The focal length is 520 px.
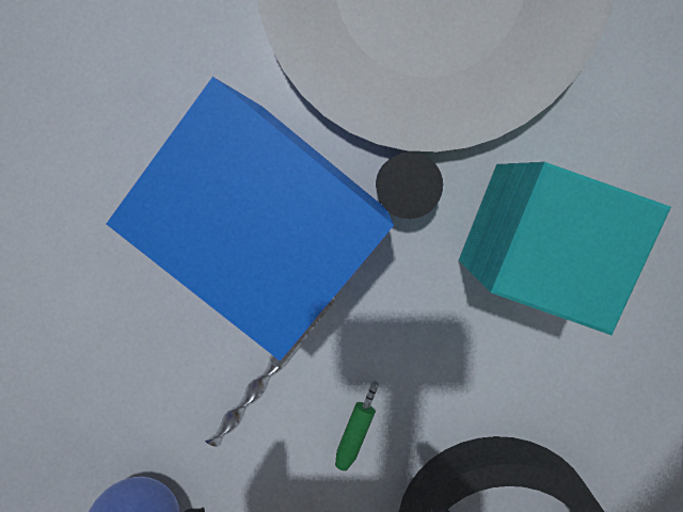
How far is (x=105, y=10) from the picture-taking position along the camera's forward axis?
0.23 meters

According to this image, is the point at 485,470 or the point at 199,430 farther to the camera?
the point at 199,430

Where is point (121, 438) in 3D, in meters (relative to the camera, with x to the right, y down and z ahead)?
(-0.111, 0.092, 0.262)

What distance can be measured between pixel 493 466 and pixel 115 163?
0.22m

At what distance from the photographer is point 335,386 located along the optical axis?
25.2 centimetres

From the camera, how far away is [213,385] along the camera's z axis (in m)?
0.26

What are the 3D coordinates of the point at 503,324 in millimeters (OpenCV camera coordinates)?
(75, 32, 243)

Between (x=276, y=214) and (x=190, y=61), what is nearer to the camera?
(x=276, y=214)

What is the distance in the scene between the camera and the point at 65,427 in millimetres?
263

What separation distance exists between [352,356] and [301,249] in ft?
0.32

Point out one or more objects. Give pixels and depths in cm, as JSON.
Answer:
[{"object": "plug", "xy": [355, 430], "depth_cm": 24.4}, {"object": "block", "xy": [250, 218], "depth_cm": 16.5}, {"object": "cap", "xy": [409, 185], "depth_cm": 20.5}]

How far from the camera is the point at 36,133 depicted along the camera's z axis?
9.42 inches

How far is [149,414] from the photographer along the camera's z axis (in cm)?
25.9

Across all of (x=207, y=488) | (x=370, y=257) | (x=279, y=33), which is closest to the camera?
(x=279, y=33)

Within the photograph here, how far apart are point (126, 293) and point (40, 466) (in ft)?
0.34

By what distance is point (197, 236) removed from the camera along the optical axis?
0.548 ft

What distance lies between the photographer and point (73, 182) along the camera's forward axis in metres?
0.24

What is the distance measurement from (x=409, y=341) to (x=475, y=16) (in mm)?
146
